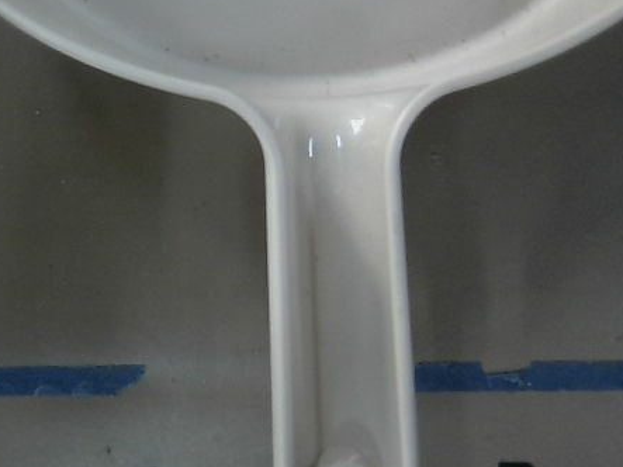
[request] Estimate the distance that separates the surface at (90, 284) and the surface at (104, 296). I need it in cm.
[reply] Approx. 0.6 centimeters
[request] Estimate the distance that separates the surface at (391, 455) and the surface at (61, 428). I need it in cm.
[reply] Approx. 12.9 centimeters
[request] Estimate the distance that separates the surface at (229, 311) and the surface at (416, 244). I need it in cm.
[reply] Approx. 6.5 centimeters
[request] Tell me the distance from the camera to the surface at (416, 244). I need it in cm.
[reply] Approx. 21.5 centimeters
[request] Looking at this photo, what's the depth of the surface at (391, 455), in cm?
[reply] Approx. 13.8 centimeters
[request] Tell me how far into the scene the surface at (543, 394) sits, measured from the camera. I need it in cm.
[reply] Approx. 22.0 centimeters
